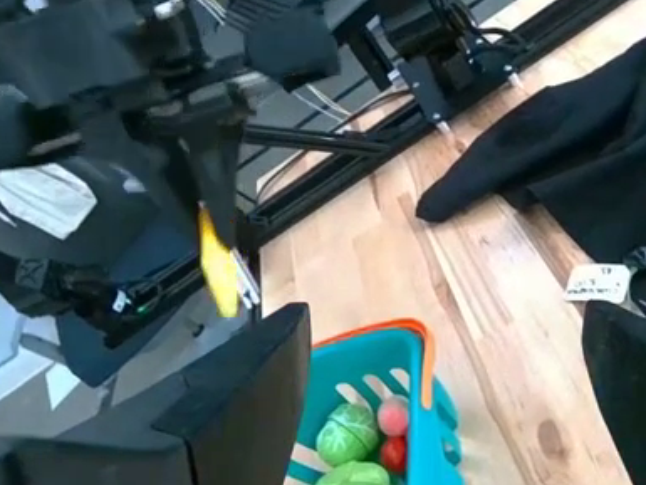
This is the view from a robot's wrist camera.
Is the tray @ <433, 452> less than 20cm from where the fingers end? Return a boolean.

False

